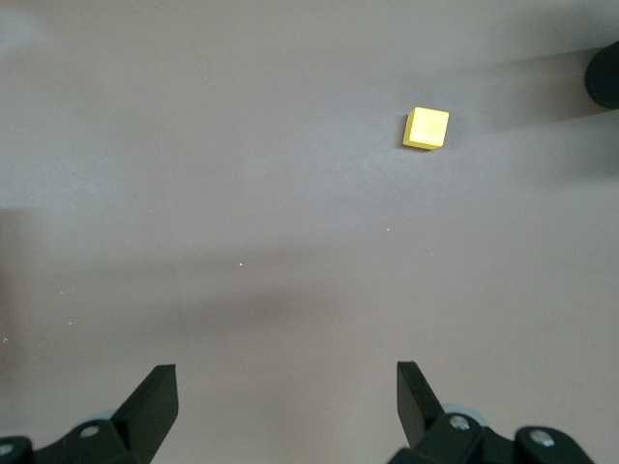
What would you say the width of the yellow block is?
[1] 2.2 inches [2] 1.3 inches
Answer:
[1]
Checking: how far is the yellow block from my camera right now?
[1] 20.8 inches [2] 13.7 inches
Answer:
[1]
